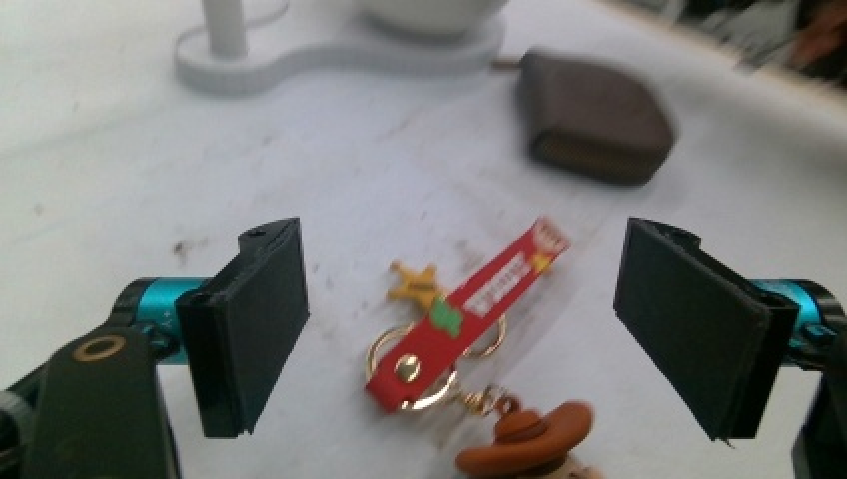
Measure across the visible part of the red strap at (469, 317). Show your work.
Actual span ≈ 1.9 cm
Edge pixels: (448, 296), (482, 330)
Apparent span = sqrt((482 - 448)^2 + (330 - 296)^2) = 48 px
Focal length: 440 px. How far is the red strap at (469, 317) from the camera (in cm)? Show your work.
Depth = focal length * actual span / apparent span = 440 * 1.9 / 48 = 17.4 cm
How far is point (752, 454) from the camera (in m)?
0.17
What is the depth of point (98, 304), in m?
0.15
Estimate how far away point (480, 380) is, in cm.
16.8
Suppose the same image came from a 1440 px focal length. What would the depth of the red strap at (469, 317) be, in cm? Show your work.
Depth = focal length * actual span / apparent span = 1440 * 1.9 / 48 = 57.0 cm
